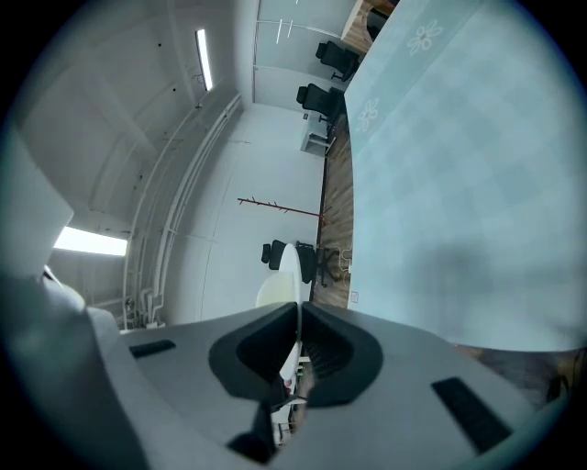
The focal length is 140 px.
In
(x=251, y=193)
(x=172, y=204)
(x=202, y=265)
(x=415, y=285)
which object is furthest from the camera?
(x=251, y=193)

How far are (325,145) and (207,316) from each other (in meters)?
4.329

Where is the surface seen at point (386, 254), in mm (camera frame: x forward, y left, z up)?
(283, -200, -47)

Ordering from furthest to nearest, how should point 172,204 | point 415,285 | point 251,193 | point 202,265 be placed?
point 251,193
point 202,265
point 172,204
point 415,285

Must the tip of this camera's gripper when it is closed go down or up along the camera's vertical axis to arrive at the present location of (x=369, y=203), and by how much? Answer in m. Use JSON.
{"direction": "up", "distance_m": 0.143}

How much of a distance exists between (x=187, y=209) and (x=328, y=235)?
9.006 ft

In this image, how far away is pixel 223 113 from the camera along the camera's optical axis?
7.280 feet

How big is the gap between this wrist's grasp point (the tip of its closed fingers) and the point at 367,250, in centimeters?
31.4

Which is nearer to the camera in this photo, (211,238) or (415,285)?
(415,285)

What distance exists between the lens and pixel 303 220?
2729 millimetres

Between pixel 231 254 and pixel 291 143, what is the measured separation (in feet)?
9.257

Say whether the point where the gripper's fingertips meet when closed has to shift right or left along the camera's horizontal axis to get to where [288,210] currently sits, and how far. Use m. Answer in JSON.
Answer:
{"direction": "left", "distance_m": 0.183}

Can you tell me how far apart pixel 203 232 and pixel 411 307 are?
112.54 inches

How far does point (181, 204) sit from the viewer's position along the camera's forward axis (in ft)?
6.203

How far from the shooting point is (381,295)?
0.271 metres

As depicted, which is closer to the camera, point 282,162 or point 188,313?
point 188,313

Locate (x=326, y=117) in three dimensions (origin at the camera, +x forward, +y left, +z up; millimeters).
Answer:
(2143, -544, 2213)

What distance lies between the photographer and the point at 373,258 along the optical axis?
322 mm

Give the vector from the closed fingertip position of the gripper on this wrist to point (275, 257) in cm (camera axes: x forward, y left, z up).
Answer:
(211.3, 35.9, -32.9)

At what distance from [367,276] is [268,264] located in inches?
88.95

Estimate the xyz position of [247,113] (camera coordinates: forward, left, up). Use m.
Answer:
(2.908, 1.367, 3.237)

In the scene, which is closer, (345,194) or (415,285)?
(415,285)

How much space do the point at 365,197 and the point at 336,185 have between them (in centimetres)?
225.4

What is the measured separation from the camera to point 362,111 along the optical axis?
1.447 ft

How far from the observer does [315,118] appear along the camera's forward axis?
8.934 feet

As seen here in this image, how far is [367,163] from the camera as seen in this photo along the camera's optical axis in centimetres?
40.1

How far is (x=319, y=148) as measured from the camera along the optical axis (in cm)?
315.3
